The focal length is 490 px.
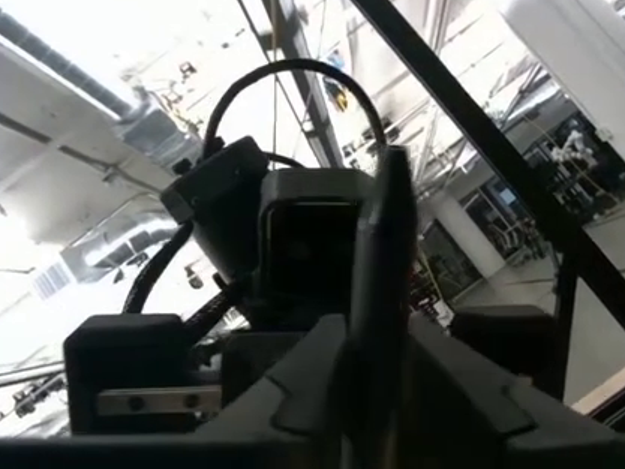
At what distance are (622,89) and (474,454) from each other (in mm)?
3805

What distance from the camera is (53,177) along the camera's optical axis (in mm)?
2911

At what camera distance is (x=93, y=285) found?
11.697 ft

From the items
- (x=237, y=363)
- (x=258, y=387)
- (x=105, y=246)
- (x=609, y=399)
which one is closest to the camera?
(x=258, y=387)

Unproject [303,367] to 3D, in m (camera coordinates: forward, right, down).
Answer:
(0.077, -0.001, 0.021)

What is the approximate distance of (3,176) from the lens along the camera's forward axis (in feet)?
8.757

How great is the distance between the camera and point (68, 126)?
270.2cm

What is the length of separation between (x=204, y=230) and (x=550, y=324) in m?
0.167

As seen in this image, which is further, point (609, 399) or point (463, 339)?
point (609, 399)

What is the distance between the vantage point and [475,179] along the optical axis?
4204 mm

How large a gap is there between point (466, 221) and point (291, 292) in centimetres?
418.6

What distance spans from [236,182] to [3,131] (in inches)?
105.99

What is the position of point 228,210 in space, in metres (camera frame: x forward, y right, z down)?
(0.249, -0.042, -0.012)

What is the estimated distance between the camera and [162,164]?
10.712ft

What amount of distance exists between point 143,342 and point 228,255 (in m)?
0.081

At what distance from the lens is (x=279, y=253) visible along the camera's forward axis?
20.0cm

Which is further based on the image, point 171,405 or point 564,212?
point 564,212

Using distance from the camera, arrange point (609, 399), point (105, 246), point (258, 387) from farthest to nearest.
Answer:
point (105, 246) > point (609, 399) > point (258, 387)

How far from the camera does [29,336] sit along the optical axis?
11.362ft

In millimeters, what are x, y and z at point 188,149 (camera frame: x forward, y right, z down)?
(3296, -829, -568)

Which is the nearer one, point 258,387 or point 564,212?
point 258,387

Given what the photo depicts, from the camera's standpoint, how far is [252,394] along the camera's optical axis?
0.068 meters

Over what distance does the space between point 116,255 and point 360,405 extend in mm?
3821
